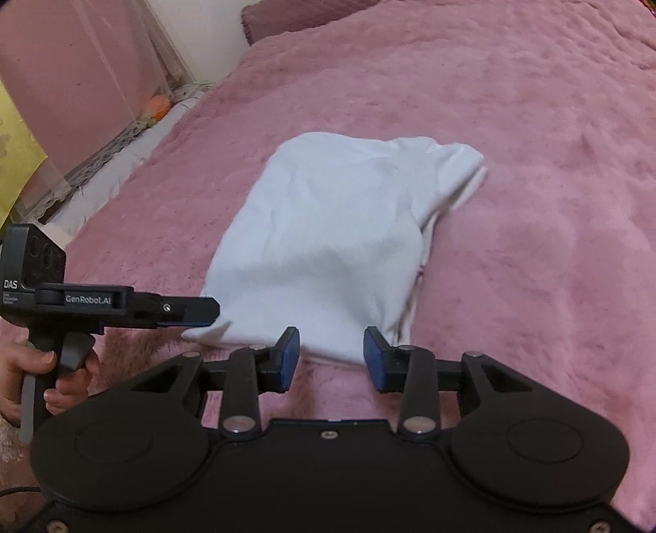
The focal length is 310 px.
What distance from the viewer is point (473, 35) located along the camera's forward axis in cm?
64.1

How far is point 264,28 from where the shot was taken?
4.583 ft

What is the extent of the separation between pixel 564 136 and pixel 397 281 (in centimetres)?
24.6

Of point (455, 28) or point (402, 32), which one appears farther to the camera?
point (402, 32)

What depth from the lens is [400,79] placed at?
540 mm

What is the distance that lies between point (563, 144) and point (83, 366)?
1.558 ft

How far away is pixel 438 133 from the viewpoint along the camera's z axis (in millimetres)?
319

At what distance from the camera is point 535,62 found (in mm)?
395

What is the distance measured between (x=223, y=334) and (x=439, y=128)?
1.054 ft

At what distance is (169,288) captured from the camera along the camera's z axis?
315 mm

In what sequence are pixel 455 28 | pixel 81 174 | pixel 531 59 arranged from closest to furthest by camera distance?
pixel 531 59 → pixel 455 28 → pixel 81 174

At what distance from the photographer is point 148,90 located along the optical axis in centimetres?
117.1

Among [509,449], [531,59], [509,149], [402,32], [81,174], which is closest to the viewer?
[509,449]

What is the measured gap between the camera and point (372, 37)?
862 mm

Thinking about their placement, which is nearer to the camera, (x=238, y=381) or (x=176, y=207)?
(x=238, y=381)

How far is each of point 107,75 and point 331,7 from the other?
1.165 meters

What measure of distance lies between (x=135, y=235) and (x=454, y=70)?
2.345 ft

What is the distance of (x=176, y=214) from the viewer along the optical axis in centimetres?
48.0

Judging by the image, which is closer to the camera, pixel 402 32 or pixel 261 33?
pixel 402 32

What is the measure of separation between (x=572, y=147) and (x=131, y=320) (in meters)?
0.401

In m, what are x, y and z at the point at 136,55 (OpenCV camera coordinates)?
(-0.971, -1.072, 1.041)

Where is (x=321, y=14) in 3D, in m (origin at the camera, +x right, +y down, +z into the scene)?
(-0.038, -1.319, 1.193)

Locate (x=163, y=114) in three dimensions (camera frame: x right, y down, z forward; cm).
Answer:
(-84.6, -78.7, 126.4)
